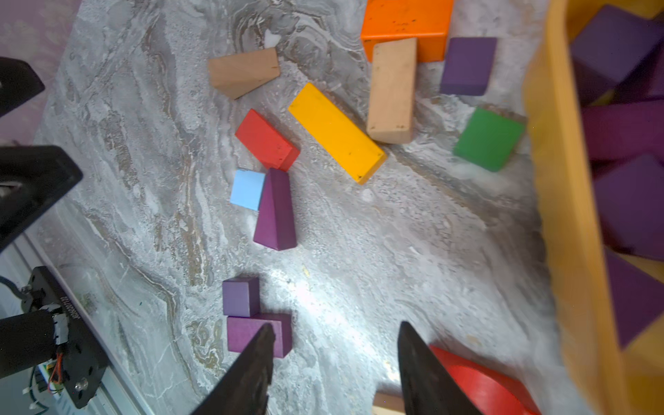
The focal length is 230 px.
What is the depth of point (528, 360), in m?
0.148
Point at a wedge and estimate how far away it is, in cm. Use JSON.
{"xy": [275, 211], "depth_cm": 18.6}
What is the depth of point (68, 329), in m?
0.306
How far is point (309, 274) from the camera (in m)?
0.205
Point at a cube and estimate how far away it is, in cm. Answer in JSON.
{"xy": [467, 64], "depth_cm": 15.8}
